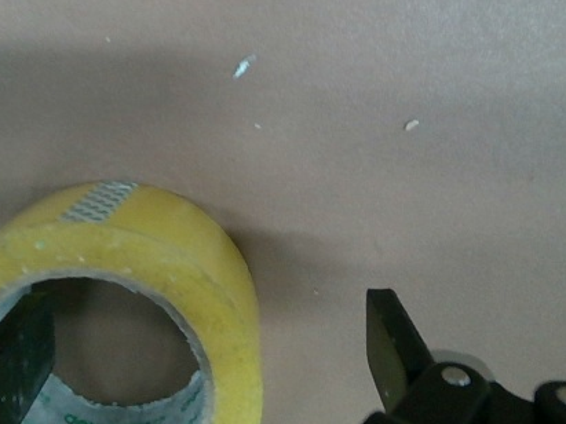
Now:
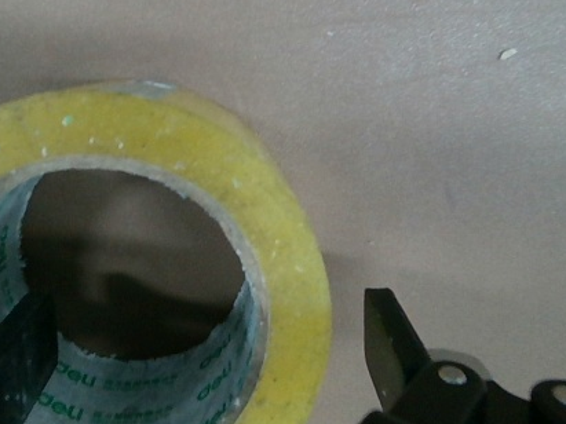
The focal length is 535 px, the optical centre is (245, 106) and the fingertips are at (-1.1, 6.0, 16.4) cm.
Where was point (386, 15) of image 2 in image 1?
[303, 105]
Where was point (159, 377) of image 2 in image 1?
[150, 420]
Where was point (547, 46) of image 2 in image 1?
[444, 113]
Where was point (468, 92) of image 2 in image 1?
[382, 159]
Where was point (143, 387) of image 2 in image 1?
out of view
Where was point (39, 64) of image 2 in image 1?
[25, 177]
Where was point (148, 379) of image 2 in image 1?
[142, 422]
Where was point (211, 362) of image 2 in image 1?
[189, 405]
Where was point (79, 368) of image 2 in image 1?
[85, 417]
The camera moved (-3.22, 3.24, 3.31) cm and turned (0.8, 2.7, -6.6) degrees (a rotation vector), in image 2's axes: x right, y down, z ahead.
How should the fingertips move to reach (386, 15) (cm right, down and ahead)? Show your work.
In image 1: (303, 105)
Lens distortion: small
With the camera's turn undone = (303, 105) rotated by (-0.8, -2.7, 6.6) degrees = (277, 118)
Shift in x = 277 - 386 = -109 px
Pixels from centre = 277 - 245 = 32 px
Depth = (focal length × move right - pixels from centre × move ahead) / shift = (535 × (-3.22) - 32 × 3.31) / (-109) = (-1722.7 - 105.92) / (-109) = -1828.62 / (-109) = 16.8 cm
Right of the camera = (x - centre x) × depth / focal length = (386 - 245) × 16.8 / 535 = 4.4 cm
Down from the camera = (y - centre y) × depth / focal length = (15 - 106) × 16.8 / 535 = -2.9 cm
From the fingertips = (right, down, depth) - fingertips = (4.4, -2.9, 16.8) - (-1.1, 6.0, 16.4) = (5.5, -8.9, 0.4) cm
Is that point where the fingertips would close? no
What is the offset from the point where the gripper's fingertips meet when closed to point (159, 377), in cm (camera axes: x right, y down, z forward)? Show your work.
In image 1: (150, 420)
Lens distortion: small
With the camera's turn undone = (150, 420) rotated by (-0.8, -2.7, 6.6) degrees = (86, 419)
Shift in x = 86 - 159 = -73 px
Pixels from centre = 86 - 245 = -159 px
Depth = (focal length × move right - pixels from centre × move ahead) / shift = (535 × (-3.22) - (-159) × 3.31) / (-73) = (-1722.7 - (-526.29)) / (-73) = -1196.41 / (-73) = 16.4 cm
Right of the camera = (x - centre x) × depth / focal length = (159 - 245) × 16.4 / 535 = -2.6 cm
Down from the camera = (y - centre y) × depth / focal length = (377 - 106) × 16.4 / 535 = 8.3 cm
From the fingertips = (right, down, depth) - fingertips = (-2.6, 8.3, 16.4) - (-1.1, 6.0, 16.4) = (-1.5, 2.3, 0.0) cm
Is that point where the fingertips would close? no
